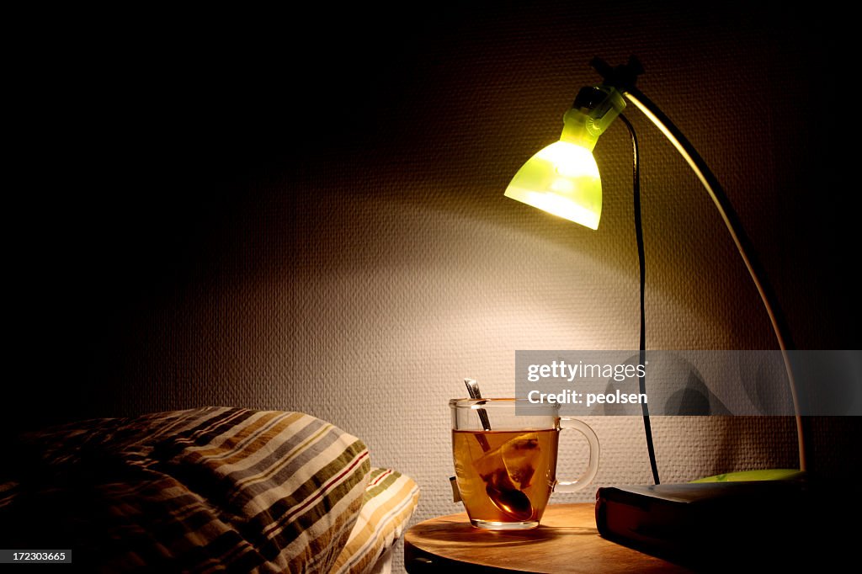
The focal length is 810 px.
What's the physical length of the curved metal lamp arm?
345 millimeters.
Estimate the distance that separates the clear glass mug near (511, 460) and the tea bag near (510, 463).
2 millimeters.
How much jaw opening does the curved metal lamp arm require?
9 millimeters.
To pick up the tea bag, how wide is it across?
51 millimeters.
